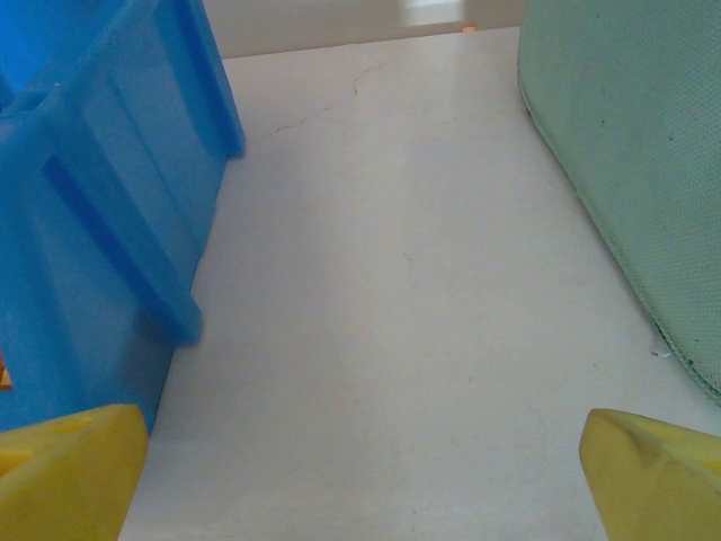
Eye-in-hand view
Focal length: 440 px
I want to know how far pixel x=44, y=189 is from the camera. Report lengths in mm.
Answer: 113 millimeters
Less than 300 millimeters from the camera: is that where pixel x=329, y=56 is?
Answer: No
distance from camera to pixel x=217, y=363 in mm?
Answer: 186 millimeters
I want to know how far pixel x=44, y=189 is from pixel x=443, y=401. Report lengths in mm.
Answer: 143 millimeters
Let me know the depth of pixel x=661, y=193. Report lengths in mm.
Answer: 165 millimeters
Work out how far pixel x=343, y=472 is from the camera's viewpoint. Report lengths in mm.
Answer: 153 millimeters
What's the distance to pixel x=380, y=453 from the camera position in mm?
Answer: 156 millimeters
Roughly how far is pixel x=217, y=363 from pixel x=343, y=472 in the actual scene in mm?
Answer: 71 millimeters
